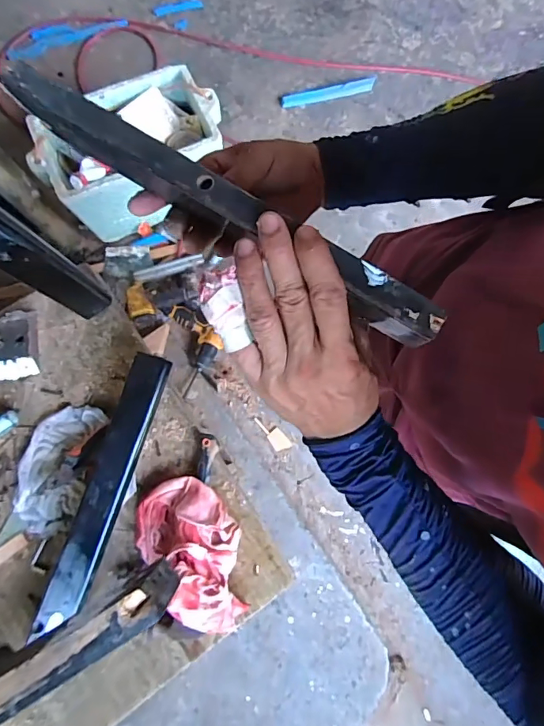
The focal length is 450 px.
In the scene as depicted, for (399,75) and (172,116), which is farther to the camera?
(399,75)

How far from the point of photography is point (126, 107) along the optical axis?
1.097 m

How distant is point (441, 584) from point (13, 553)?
62.0 cm

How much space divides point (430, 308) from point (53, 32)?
1.726 m

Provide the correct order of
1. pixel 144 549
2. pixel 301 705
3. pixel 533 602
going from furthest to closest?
pixel 301 705
pixel 144 549
pixel 533 602

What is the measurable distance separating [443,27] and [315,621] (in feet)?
5.955

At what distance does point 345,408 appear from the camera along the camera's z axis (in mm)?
316

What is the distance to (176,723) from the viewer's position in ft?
3.641

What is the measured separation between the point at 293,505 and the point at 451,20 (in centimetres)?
161.7

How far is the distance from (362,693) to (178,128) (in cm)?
149.1

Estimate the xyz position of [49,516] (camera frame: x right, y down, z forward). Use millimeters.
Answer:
(-316, 215, 688)

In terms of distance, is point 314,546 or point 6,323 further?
point 314,546

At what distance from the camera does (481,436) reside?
0.310 m

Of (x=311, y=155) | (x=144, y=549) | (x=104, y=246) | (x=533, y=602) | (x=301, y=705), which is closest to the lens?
(x=533, y=602)

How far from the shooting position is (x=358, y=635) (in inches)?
46.02

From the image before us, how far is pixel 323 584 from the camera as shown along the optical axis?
3.836 ft

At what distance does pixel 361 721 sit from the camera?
3.809 feet

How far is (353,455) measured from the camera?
336 millimetres

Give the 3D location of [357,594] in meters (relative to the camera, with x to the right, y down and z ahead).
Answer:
(0.232, 0.609, 1.244)

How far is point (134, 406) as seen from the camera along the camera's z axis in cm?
66.6

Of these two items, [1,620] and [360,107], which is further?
[360,107]

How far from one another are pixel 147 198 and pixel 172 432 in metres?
0.427

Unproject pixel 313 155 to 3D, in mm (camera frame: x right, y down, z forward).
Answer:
(38, -188, 395)
